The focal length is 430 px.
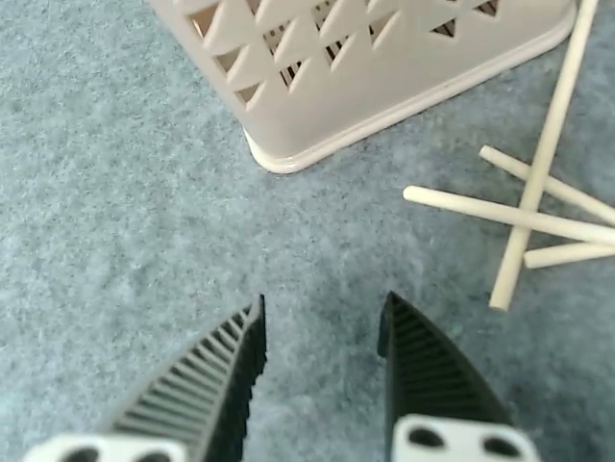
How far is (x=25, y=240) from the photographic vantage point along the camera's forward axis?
0.680 feet

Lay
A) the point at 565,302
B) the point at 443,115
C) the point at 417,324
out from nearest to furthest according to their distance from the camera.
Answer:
the point at 417,324, the point at 565,302, the point at 443,115

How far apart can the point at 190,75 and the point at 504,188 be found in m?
0.15

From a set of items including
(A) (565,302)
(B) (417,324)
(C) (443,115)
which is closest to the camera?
(B) (417,324)

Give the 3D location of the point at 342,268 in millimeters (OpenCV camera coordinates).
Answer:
(13, 13, 159)

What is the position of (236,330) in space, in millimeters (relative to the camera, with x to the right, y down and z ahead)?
(-18, 25, 110)

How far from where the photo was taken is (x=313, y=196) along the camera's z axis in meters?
0.17

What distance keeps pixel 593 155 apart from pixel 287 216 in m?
0.11

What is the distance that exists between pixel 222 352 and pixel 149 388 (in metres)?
0.02

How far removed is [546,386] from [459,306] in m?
0.03

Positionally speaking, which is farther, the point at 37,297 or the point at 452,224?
the point at 37,297

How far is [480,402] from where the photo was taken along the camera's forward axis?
0.08m

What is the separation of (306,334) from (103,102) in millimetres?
161

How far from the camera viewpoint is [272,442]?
14.7cm

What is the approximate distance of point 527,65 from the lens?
165 millimetres

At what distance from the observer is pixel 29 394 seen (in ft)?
0.59

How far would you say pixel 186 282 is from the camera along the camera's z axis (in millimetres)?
175

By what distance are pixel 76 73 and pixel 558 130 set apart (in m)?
0.23

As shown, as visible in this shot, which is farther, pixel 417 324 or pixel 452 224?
pixel 452 224

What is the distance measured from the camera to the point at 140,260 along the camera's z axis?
0.607 feet

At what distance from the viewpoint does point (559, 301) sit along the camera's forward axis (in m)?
0.14

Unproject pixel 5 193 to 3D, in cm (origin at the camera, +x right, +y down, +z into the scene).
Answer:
(-15.4, -2.0, 22.1)

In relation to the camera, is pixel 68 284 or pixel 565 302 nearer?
pixel 565 302
